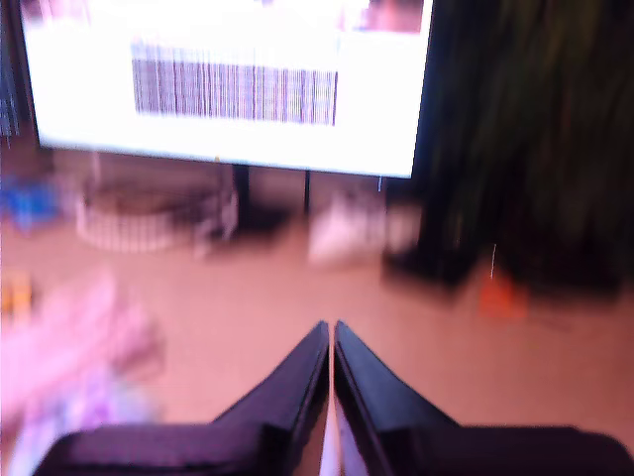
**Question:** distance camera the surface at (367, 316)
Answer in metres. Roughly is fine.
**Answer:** 0.45

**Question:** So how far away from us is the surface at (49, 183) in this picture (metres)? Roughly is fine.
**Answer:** 0.72

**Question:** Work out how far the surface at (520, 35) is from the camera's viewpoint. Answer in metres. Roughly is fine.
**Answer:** 0.48

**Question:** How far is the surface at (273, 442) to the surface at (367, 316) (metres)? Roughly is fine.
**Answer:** 0.40

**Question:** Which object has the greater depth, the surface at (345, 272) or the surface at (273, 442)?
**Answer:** surface at (345, 272)

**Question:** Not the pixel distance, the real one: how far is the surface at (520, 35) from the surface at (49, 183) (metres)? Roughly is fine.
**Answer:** 0.71

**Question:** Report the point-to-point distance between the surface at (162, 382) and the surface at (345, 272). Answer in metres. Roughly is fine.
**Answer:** 0.25

